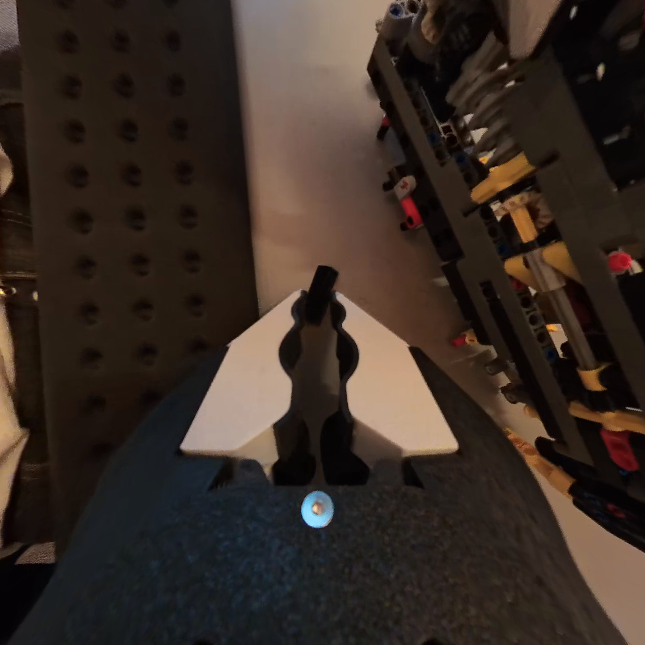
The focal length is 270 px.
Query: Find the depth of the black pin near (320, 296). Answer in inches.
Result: about 5.8 inches
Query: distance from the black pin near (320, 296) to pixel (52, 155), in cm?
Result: about 14.0 centimeters
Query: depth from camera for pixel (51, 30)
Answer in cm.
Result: about 12.6 centimeters
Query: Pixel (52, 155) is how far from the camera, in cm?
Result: about 12.5 centimeters
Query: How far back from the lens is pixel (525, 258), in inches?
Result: about 4.1 inches
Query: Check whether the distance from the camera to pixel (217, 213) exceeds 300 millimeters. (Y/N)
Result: N
